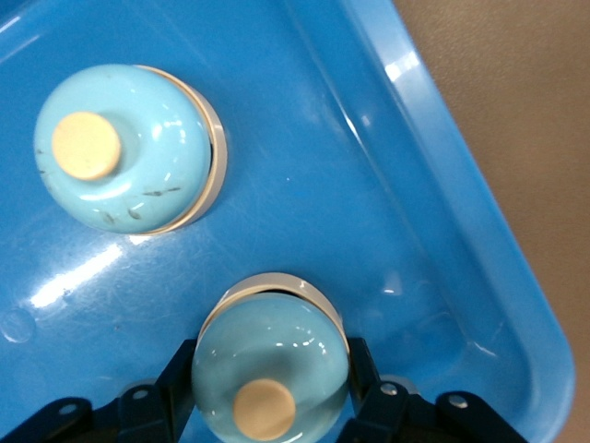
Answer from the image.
Q1. Point <293, 245> and the light blue bell seen at <269, 362>: which is further from the camera?
A1. Point <293, 245>.

Q2. Tell me the distance from the viewpoint to point <44, 413>.
A2. 4.0 inches.

Q3. Point <17, 268> vs point <84, 75>, which is nearer the lens?
A3. Point <84, 75>.

